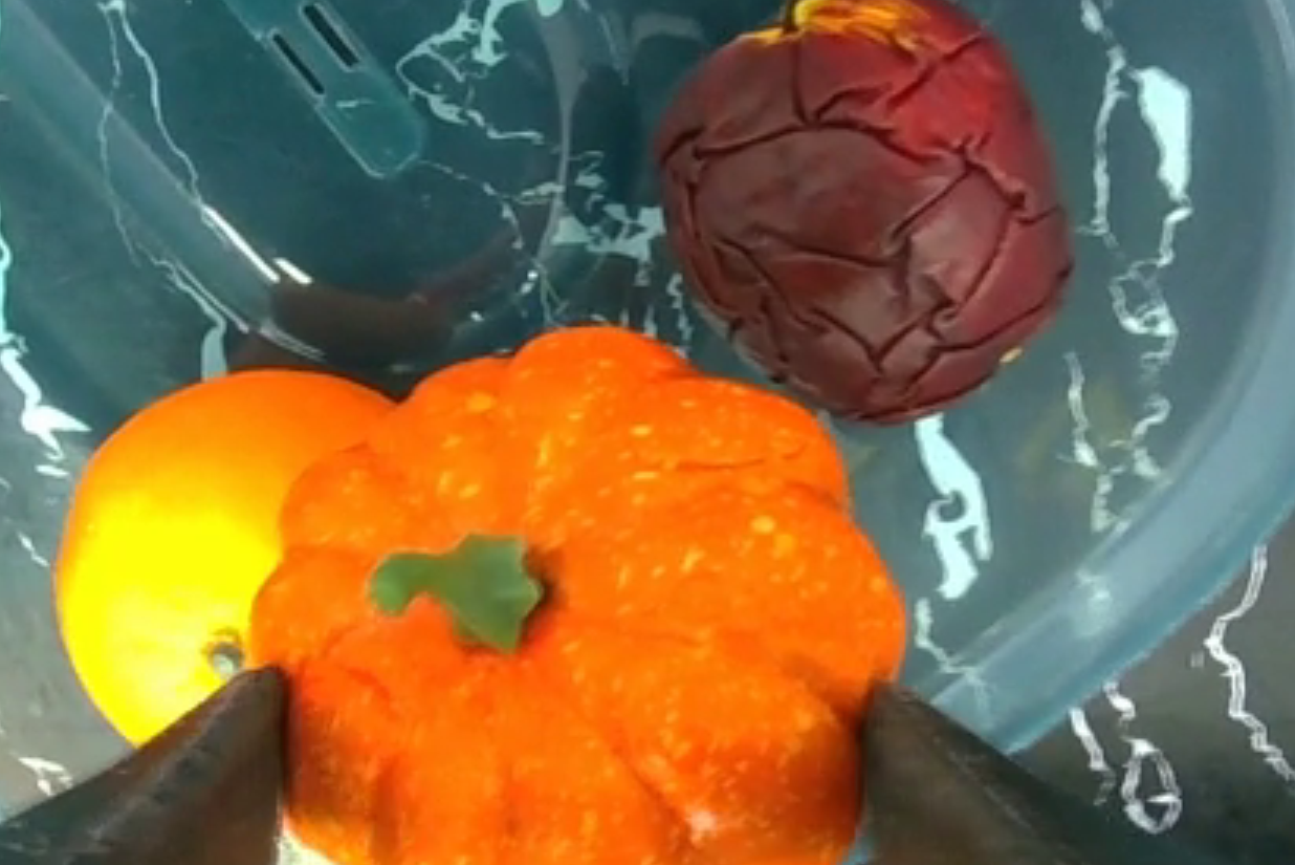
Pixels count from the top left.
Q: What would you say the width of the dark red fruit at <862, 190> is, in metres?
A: I'd put it at 0.054 metres.
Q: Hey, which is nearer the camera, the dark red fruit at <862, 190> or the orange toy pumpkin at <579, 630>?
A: It looks like the orange toy pumpkin is nearer.
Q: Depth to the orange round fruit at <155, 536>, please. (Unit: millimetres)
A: About 197 millimetres from the camera.
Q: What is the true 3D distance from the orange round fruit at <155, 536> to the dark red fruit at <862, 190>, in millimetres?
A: Roughly 121 millimetres.
